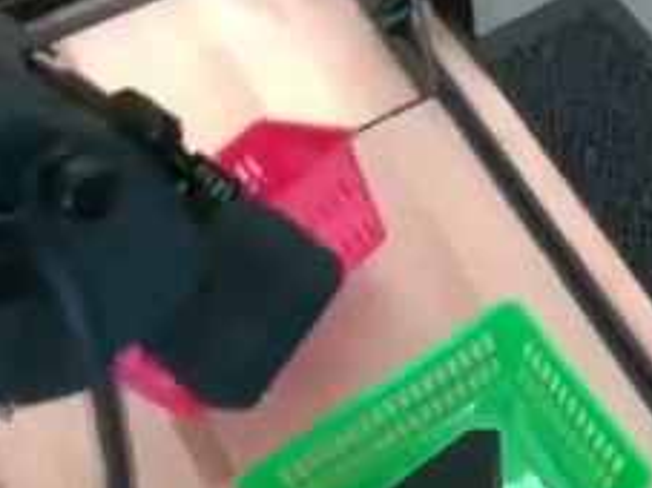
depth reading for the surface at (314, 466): 443 mm
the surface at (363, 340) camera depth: 511 mm
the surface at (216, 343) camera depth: 299 mm
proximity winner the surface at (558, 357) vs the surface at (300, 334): the surface at (300, 334)
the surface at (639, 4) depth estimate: 1718 mm
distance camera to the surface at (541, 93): 951 mm
